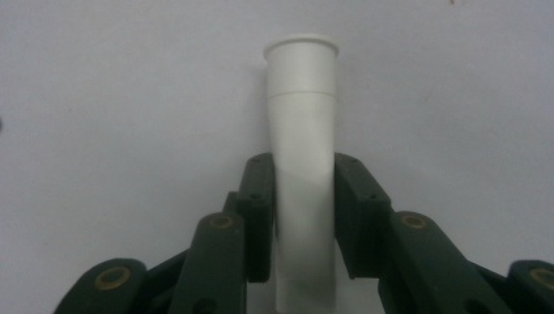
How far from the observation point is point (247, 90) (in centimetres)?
11.3

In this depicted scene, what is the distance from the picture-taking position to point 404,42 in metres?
0.12

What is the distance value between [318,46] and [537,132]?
10.6 centimetres

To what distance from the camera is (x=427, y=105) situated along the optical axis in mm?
115

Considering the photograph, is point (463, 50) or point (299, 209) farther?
point (463, 50)

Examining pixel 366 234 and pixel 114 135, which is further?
pixel 114 135

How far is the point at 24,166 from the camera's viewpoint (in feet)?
0.36

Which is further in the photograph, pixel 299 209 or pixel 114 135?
pixel 114 135

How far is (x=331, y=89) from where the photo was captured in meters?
0.08

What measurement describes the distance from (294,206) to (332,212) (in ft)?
0.04

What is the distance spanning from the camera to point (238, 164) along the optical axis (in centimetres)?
11.2

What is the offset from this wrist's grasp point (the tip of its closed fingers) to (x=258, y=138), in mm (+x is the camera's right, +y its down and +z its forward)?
(-16, -16, 1)

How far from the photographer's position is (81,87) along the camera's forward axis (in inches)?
4.37

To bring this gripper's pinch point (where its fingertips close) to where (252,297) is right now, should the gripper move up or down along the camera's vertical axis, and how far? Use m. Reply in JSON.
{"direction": "down", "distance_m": 0.039}

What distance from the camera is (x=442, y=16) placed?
4.60 inches

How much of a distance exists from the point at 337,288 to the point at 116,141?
0.10 metres

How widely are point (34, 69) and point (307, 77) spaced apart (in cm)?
11.0

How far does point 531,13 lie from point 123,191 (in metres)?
0.18

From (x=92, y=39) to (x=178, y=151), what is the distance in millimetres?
56

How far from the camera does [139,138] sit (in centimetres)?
11.1

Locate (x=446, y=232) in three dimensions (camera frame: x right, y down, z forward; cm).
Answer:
(7.0, 3.0, 11.5)

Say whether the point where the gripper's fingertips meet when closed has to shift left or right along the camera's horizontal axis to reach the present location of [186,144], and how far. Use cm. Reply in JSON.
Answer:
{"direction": "left", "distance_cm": 4.4}

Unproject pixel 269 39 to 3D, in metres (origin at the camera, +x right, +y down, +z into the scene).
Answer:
(-0.002, -0.048, 0.114)

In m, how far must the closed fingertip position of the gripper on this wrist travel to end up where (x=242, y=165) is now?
0.02

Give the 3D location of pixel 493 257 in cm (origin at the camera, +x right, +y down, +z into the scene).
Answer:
(9.0, 4.1, 11.6)
